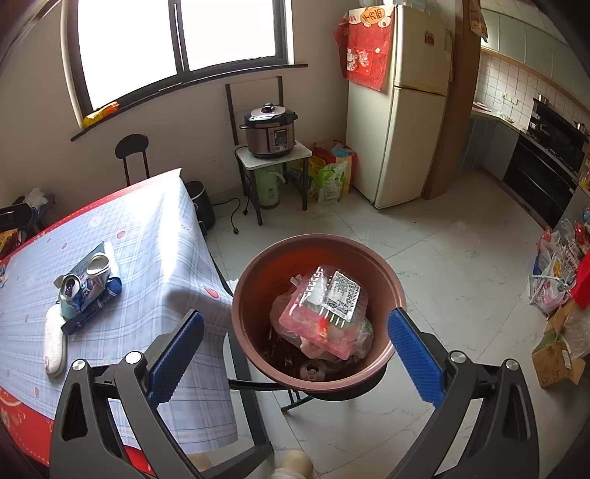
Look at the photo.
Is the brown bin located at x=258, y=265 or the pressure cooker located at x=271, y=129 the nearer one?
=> The brown bin is nearer the lens.
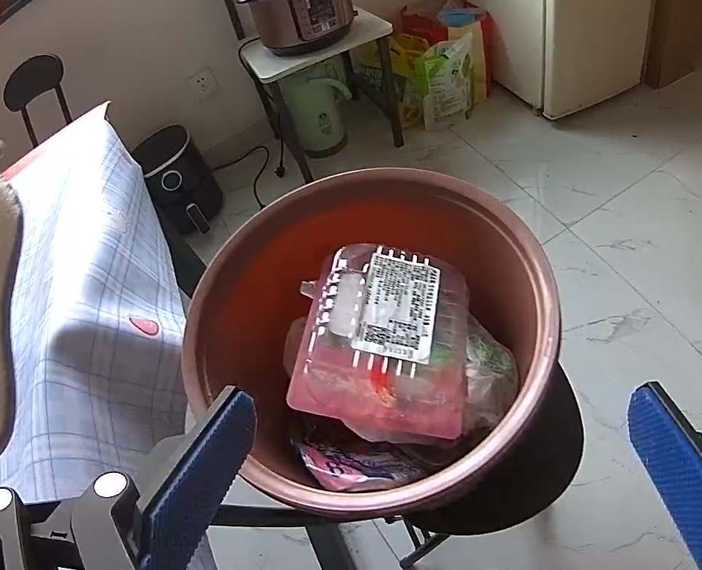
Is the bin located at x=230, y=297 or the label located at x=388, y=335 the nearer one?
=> The label is nearer the lens.
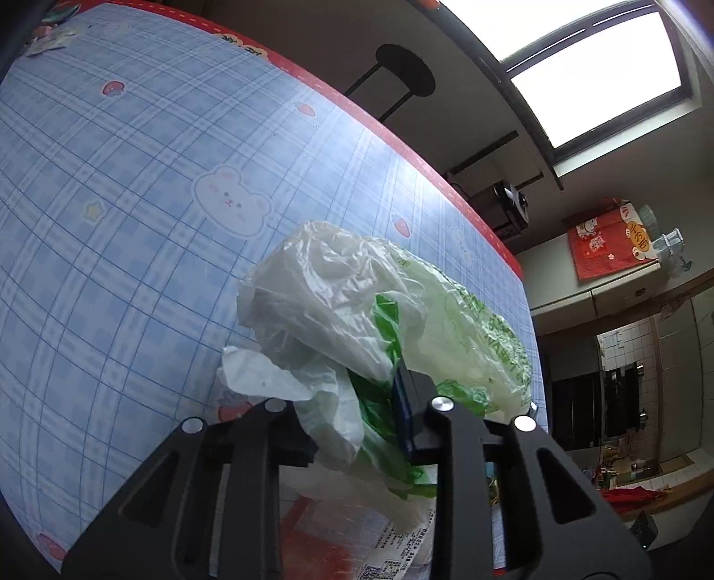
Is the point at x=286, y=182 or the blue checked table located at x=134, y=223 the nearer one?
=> The blue checked table located at x=134, y=223 is nearer the lens.
